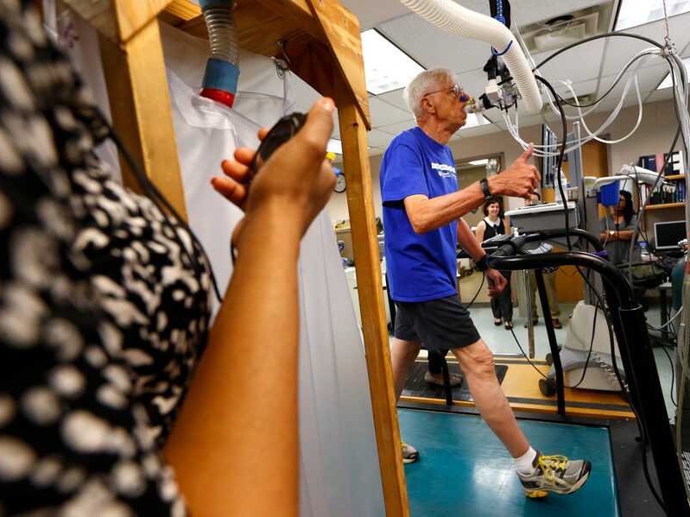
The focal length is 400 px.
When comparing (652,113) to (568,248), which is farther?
(652,113)

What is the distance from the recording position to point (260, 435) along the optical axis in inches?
13.0

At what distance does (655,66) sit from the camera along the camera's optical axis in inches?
161

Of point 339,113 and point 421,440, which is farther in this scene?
point 421,440

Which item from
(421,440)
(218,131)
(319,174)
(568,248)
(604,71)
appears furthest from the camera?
(604,71)

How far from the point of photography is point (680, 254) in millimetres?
3770

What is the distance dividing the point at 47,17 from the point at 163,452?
63cm

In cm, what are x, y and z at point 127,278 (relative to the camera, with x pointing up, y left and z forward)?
(-2, 19, 35)

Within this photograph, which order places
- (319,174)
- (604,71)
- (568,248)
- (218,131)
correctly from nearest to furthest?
1. (319,174)
2. (218,131)
3. (568,248)
4. (604,71)

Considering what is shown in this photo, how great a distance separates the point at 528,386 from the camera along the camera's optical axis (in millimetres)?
2439

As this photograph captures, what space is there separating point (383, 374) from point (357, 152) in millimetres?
591

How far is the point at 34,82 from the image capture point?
23 cm

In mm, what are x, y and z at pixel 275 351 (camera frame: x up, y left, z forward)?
(-84, 63, 357)

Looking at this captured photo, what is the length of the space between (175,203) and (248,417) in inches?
15.0

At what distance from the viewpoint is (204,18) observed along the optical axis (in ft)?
3.19

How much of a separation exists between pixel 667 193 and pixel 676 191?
101mm

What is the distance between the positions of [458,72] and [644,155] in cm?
347

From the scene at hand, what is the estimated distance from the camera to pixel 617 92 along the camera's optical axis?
16.5 feet

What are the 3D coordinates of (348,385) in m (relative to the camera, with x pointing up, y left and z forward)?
(-0.36, -0.01, 1.13)

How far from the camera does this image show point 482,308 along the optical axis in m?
5.45

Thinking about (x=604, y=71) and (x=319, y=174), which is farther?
(x=604, y=71)

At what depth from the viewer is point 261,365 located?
350 mm

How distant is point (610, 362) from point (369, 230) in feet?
6.32
